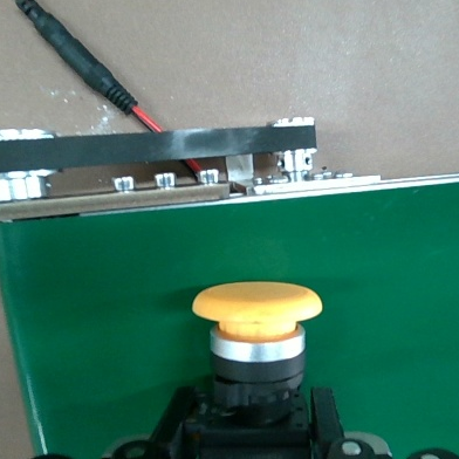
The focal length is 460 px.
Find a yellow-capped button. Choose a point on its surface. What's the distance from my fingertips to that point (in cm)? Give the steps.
Where the fingertips would meet: at (255, 413), depth ~ 16.4 cm
Yellow-capped button: at (254, 312), depth ~ 13.2 cm
Forward = object depth - fingertip depth = 13.2 - 16.4 = -3.2 cm
Right of the fingertips ~ 0.2 cm
Down from the fingertips ~ -4.2 cm
Distance = sqrt(forward**2 + right**2 + down**2) = sqrt((-3.2)**2 + 0.2**2 + (-4.2)**2) = 5.3 cm
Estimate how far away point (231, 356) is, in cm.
13.2
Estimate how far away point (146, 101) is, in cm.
20.7
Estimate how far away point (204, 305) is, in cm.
14.0
